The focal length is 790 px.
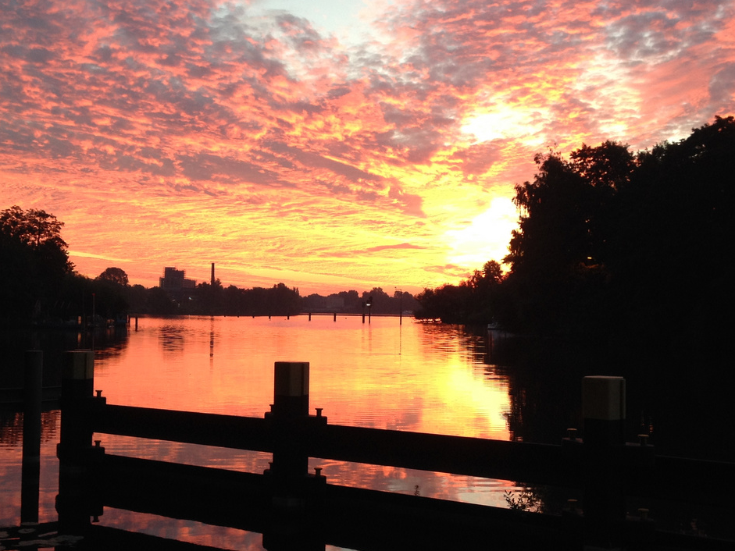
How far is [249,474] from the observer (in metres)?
8.22

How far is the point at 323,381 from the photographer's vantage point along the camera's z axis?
30.1 meters

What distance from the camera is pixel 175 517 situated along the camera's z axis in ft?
29.0

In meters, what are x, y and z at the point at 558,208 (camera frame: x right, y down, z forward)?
(18.62, -6.48, 77.90)

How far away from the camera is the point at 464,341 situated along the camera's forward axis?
8003cm

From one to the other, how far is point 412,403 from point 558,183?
59.5m

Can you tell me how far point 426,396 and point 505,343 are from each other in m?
50.6

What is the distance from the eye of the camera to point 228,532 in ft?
30.5

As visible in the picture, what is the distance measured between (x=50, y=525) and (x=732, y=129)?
60.0 metres

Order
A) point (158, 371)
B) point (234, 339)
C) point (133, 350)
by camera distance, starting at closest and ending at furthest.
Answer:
point (158, 371)
point (133, 350)
point (234, 339)

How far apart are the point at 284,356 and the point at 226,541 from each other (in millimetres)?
36384

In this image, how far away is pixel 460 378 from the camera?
3323cm

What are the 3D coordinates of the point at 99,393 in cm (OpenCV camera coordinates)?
(-322, 143, 948)

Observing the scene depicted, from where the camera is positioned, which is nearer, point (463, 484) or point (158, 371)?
point (463, 484)

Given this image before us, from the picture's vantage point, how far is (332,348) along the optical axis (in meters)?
58.3

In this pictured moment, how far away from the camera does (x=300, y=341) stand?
6953 cm

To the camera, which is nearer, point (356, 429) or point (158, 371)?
point (356, 429)

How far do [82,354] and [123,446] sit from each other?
7254 millimetres

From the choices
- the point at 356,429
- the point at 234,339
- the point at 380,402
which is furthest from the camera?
the point at 234,339

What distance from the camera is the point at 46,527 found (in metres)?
8.93

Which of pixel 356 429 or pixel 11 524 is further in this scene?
pixel 11 524

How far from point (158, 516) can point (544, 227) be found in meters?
72.4

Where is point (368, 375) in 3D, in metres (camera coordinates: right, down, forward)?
(0.03, 4.22, 33.29)
